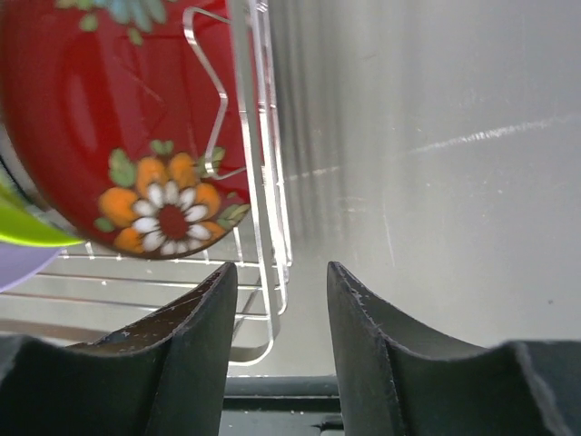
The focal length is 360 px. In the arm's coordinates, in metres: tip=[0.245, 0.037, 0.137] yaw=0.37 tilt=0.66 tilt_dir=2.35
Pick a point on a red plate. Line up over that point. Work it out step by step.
Red plate: at (112, 100)
Spot straight below the gripper: (334, 203)
Offset right in the picture ≈ -0.095 m
Offset up in the picture ≈ 0.070 m
Picture right, in the arm's axes = (cos(yaw), sin(yaw)) = (cos(0.37), sin(0.37)) = (0.932, 0.362)
Picture up, in the arm's axes = (-sin(yaw), cos(yaw)) = (-0.362, 0.932)
Move = offset right · picture right + offset up · picture up = -0.095 · (0.932, 0.362) + 0.070 · (-0.362, 0.932) = (-0.114, 0.031) m
New position = tip + move = (0.245, 0.037) + (-0.114, 0.031) = (0.131, 0.068) m
Length of the move = √((-0.114)² + 0.031²) = 0.118 m
Lined up before moving (within 0.02 m)? 0.118 ≥ 0.02, so no
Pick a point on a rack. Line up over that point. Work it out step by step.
Rack: at (260, 232)
Spot straight below the gripper: (334, 203)
Offset right in the picture ≈ -0.022 m
Offset up in the picture ≈ 0.005 m (as if seen from straight overhead; perspective puts the point's pixel below the landing spot)
Picture right, in the arm's axes = (cos(yaw), sin(yaw)) = (cos(0.37), sin(0.37)) = (0.932, 0.362)
Picture up, in the arm's axes = (-sin(yaw), cos(yaw)) = (-0.362, 0.932)
Move = offset right · picture right + offset up · picture up = -0.022 · (0.932, 0.362) + 0.005 · (-0.362, 0.932) = (-0.022, -0.003) m
New position = tip + move = (0.245, 0.037) + (-0.022, -0.003) = (0.223, 0.034) m
Length of the move = √((-0.022)² + (-0.003)²) = 0.022 m
Lined up before moving (within 0.02 m)? 0.022 ≥ 0.02, so no
